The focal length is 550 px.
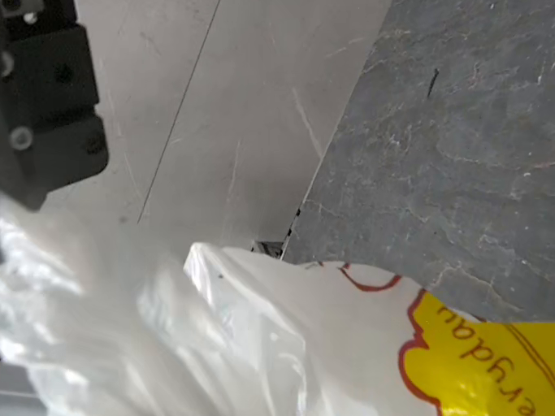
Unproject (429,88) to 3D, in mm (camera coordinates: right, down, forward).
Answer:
(141, -107, 519)

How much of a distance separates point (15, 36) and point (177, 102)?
20.49 inches

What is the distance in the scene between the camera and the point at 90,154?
0.620ft

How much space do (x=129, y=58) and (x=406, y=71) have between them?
326 millimetres

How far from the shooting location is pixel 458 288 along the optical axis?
426 millimetres

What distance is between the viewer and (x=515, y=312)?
376 millimetres

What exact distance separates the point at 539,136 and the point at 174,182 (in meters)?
0.46

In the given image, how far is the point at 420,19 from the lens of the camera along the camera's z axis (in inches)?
22.21

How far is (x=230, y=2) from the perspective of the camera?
0.65 metres

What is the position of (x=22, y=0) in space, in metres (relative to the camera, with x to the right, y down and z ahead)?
(-0.081, -0.061, 0.163)

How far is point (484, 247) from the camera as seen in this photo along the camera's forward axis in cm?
41.4

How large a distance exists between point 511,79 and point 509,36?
0.04m

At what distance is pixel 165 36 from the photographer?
0.65 meters

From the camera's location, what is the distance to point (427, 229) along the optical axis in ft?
1.56

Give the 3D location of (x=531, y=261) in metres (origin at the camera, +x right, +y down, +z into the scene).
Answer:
(0.166, 0.031, 0.374)

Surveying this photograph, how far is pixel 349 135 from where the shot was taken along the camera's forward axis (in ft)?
2.09
